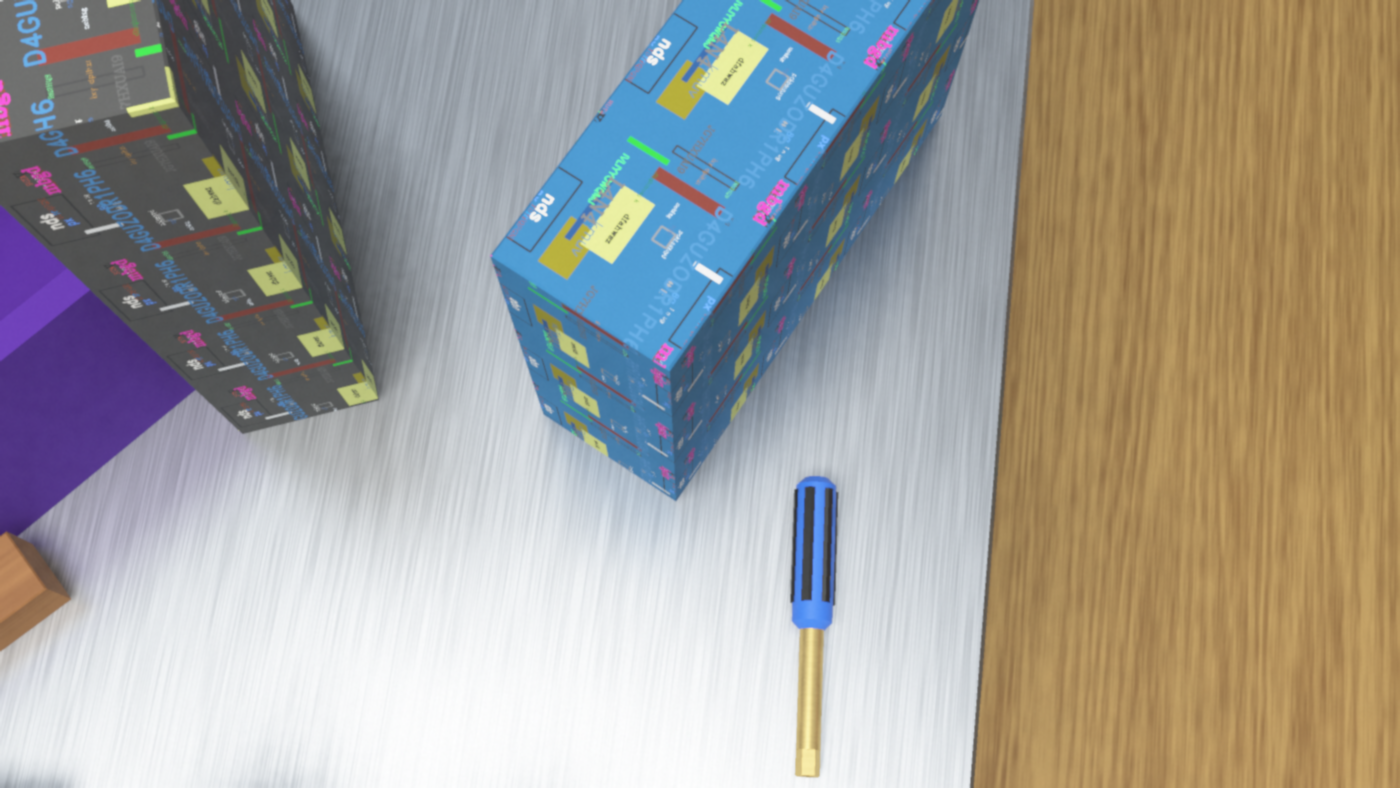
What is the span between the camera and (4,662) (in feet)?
2.061

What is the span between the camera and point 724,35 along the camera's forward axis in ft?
1.651

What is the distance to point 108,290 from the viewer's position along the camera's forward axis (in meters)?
0.492

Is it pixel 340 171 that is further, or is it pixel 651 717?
pixel 340 171

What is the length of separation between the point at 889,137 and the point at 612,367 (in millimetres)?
154

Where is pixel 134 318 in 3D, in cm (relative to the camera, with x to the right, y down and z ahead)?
(-18.0, -2.4, 51.7)

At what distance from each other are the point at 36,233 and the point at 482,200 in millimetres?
256

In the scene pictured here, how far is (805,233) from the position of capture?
55.0 centimetres

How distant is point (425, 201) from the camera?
0.682 meters

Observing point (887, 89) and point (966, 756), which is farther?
point (966, 756)

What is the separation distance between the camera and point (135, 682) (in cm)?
62.6

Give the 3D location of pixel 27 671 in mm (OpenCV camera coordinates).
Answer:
(-259, 107, 627)

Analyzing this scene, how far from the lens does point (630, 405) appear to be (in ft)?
1.787

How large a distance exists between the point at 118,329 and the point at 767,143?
24.7 cm

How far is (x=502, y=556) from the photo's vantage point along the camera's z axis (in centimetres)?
64.0

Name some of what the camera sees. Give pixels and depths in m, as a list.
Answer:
- box [715, 212]: 0.487 m

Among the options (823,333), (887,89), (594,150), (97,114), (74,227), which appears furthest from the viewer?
(823,333)

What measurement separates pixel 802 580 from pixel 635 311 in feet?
0.599
